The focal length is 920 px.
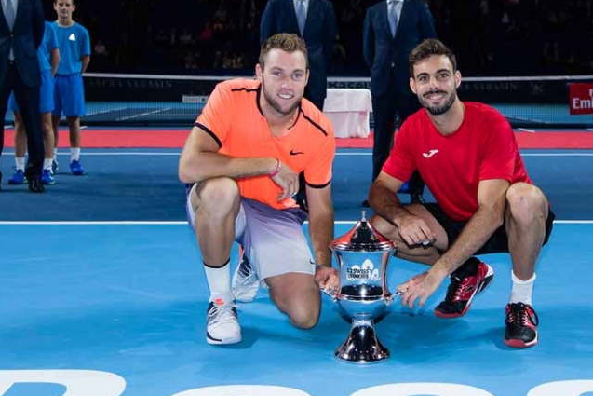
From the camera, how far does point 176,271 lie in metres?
5.59

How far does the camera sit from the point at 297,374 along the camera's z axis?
3.70m

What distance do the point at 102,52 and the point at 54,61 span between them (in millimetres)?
19855

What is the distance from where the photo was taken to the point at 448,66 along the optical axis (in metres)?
4.22

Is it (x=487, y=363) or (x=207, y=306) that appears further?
(x=207, y=306)

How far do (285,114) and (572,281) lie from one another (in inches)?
80.0

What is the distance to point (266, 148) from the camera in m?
4.53

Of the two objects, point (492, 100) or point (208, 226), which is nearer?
point (208, 226)

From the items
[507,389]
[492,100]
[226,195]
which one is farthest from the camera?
[492,100]

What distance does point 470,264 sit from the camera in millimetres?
4818

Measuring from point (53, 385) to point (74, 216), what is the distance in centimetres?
415

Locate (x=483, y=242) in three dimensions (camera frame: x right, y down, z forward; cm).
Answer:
(84, 20, 412)

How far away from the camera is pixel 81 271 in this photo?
5.60 metres

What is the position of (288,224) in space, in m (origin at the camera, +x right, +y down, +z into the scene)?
(-0.04, 0.13, 4.72)

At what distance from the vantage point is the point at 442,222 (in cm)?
477

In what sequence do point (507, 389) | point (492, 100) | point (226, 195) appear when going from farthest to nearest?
point (492, 100) > point (226, 195) > point (507, 389)

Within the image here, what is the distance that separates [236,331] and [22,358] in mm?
902

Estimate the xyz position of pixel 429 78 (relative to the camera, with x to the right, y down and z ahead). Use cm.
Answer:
(61, -55, 423)

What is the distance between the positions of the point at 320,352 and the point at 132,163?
795 cm

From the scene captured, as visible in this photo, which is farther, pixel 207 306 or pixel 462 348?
pixel 207 306

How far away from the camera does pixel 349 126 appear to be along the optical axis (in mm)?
16131

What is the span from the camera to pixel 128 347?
4.09 metres

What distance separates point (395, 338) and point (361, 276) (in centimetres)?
59
